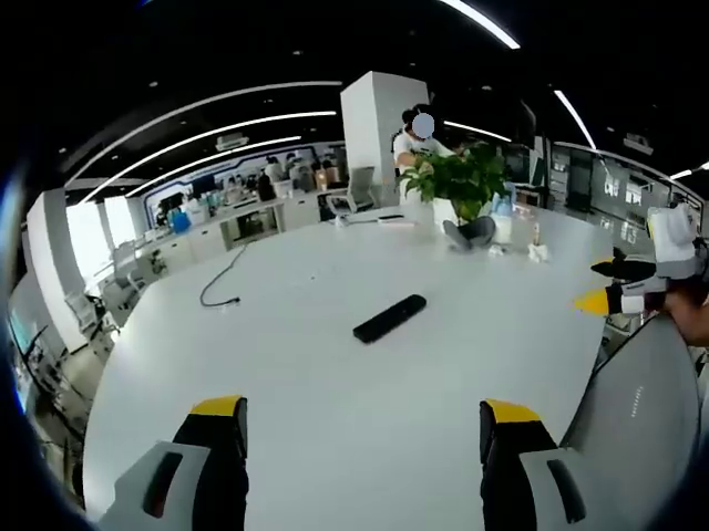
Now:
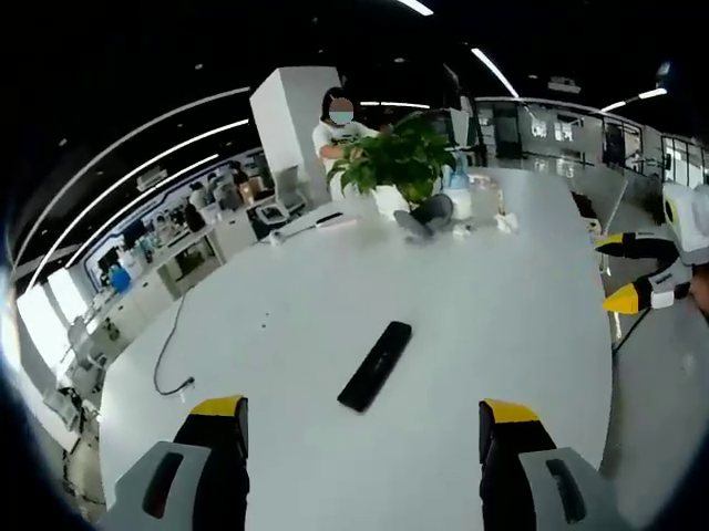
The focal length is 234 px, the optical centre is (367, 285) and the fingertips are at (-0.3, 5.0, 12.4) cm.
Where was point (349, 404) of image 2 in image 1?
[361, 336]
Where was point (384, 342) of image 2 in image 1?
[403, 305]
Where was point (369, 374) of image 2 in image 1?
[385, 320]
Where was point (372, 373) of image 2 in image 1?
[389, 319]
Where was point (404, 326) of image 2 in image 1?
[421, 299]
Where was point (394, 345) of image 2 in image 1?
[410, 309]
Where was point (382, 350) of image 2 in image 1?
[402, 308]
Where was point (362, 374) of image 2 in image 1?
[379, 319]
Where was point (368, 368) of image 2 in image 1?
[385, 318]
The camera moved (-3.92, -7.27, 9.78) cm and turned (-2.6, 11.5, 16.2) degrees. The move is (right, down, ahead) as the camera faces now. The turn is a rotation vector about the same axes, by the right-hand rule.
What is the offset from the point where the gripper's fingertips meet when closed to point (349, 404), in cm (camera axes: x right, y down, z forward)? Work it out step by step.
Match in image 1: (361, 336)
Lens distortion: too large to triangulate
Estimated depth: about 26.1 cm
Right of the camera: about -2.2 cm
Down from the camera: about 14.6 cm
From the fingertips = (right, down, depth) - fingertips = (-2.2, 14.6, 26.1) - (-0.3, 5.0, 12.4) = (-1.9, 9.6, 13.7) cm
Between the fingers? no
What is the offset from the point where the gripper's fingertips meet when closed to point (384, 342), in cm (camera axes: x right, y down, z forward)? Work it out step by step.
Match in image 1: (403, 305)
Lens distortion: small
Corrected for the turn = (403, 305) rotated by (2.6, -11.5, -16.2) degrees = (359, 290)
Disparity in y = 290 - 342 = -52 px
Pixels from centre = 290 - 285 = 5 px
Depth = (focal length * move down - pixels from centre * move ahead) / disparity = (234 * (-7.27) - 5 * 9.78) / (-52) = (-1701.18 - 48.9) / (-52) = -1750.08 / (-52) = 33.7 cm
Right of the camera: about 2.6 cm
Down from the camera: about 8.4 cm
From the fingertips = (right, down, depth) - fingertips = (2.6, 8.4, 33.7) - (-0.3, 5.0, 12.4) = (2.9, 3.4, 21.3) cm
Between the fingers? no
